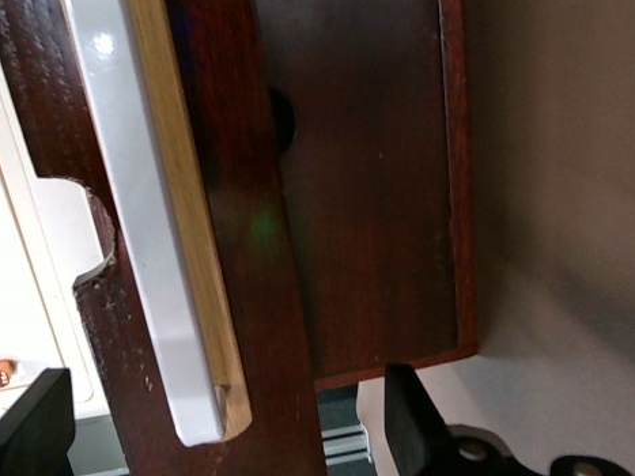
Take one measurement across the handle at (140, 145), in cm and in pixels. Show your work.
Actual span ≈ 2.6 cm
Edges: (102, 156), (192, 132)
Apparent span = √((192 − 102)² + (156 − 132)²) = 93 px
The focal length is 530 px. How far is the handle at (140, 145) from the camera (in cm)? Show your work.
Depth = focal length × actual span / apparent span = 530 × 2.6 / 93 = 14.8 cm
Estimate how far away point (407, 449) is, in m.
0.122
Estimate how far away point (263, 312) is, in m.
0.194
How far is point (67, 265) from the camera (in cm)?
29.4
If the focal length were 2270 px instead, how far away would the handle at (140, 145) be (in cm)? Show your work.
Depth = focal length × actual span / apparent span = 2270 × 2.6 / 93 = 63.5 cm
